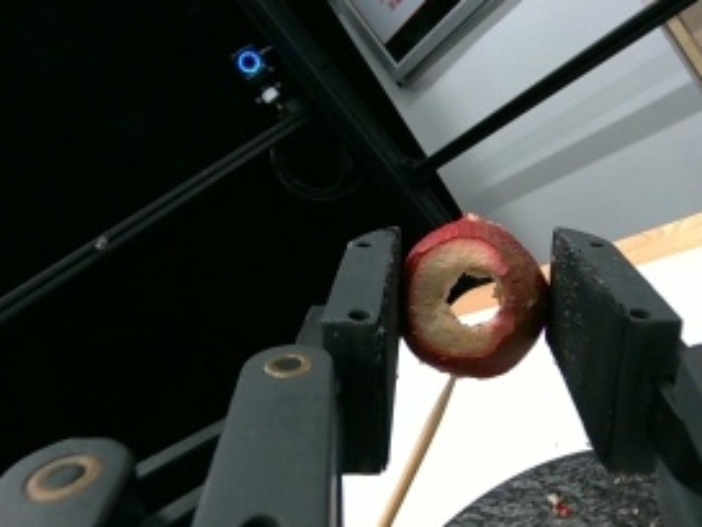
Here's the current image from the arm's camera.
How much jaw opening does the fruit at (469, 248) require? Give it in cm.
2.8 centimeters
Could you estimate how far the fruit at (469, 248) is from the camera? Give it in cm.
11.0 centimeters
